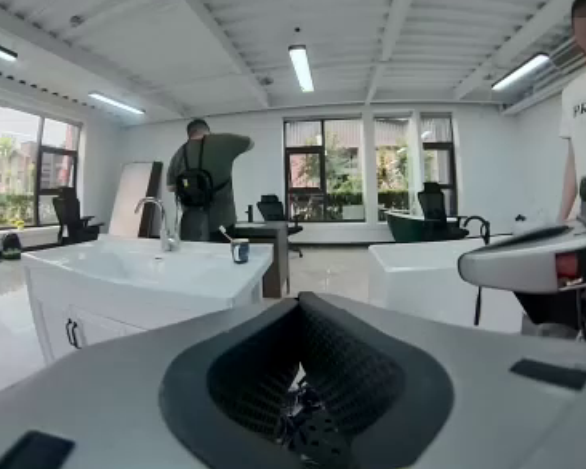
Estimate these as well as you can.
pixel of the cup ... (240, 250)
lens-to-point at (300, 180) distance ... 449 cm.
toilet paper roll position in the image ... Not in this picture.
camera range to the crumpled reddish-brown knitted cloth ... Not in frame.
